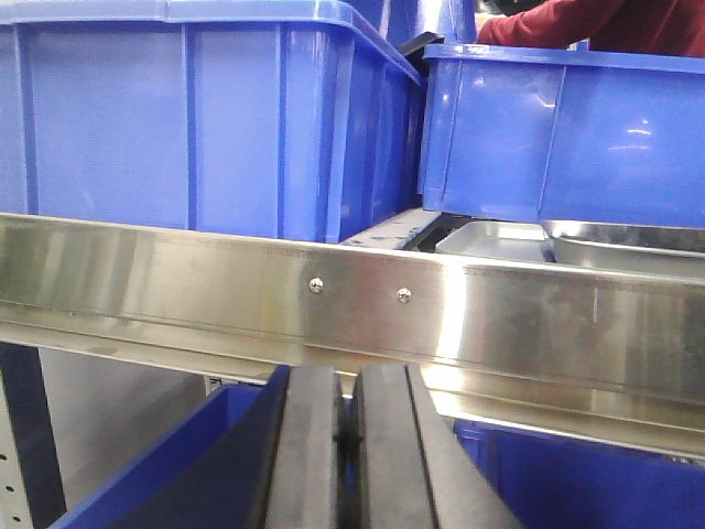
Query: At what distance from the camera does the spot at [457, 192] appear? Give it in cm. Number only.
Result: 59.1
Query: The spot at [235, 125] is how far from the camera? Give it in cm. Number only.
Result: 36.6
Query: How far is the spot at [311, 35] located from the spot at [437, 81]? Give it in cm. Number only.
Result: 26.5
Query: i need the depth for the spot at [161, 104]
Give it in cm. Number only.
Result: 37.5
Query: Calculate the distance from the spot at [457, 192] to the spot at [655, 96]. Give it in cm. Number only.
Result: 20.8
Query: Is the camera closer to the spot at [97, 153] than to the spot at [655, 96]? (yes/no)
Result: Yes.
Query: Where along the depth axis is the spot at [437, 81], counting from the camera? Give it in cm. Number only.
Result: 57.4
Query: What's the depth of the spot at [311, 35] in this frame? Give it in cm. Number only.
Result: 34.1
